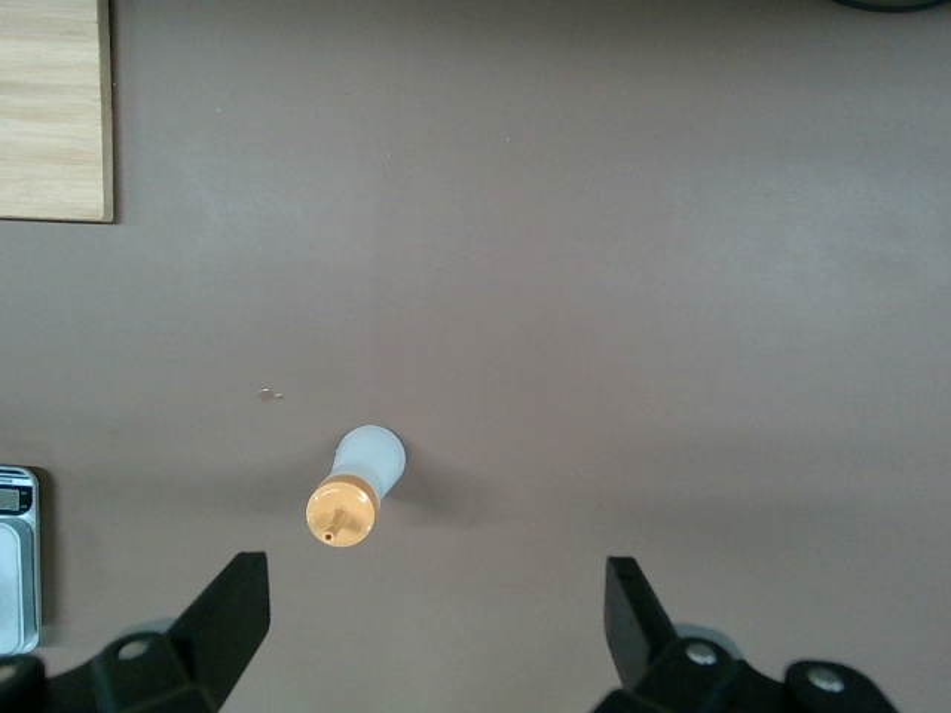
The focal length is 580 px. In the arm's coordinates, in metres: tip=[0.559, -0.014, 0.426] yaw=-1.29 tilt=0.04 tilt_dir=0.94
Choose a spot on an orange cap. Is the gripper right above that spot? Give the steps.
Orange cap: pixel (338, 513)
Spot straight below the gripper: (476, 383)
Error right in the picture ≈ -0.103 m
Error up in the picture ≈ -0.078 m
Picture right, in the arm's axes = (cos(yaw), sin(yaw)) = (cos(-1.29), sin(-1.29)) = (0.277, -0.961)
Picture up, in the arm's axes = (-sin(yaw), cos(yaw)) = (0.961, 0.277)
Move = error right × picture right + error up × picture up = -0.103 × (0.277, -0.961) + (-0.078) × (0.961, 0.277) = (-0.103, 0.077) m
Goal = tip + move = (0.559, -0.014) + (-0.103, 0.077) = (0.456, 0.063) m
Length of the move = √((-0.103)² + 0.077²) = 0.129 m
Lined up (within 0.02 m)? 0.129 ≥ 0.02, so no
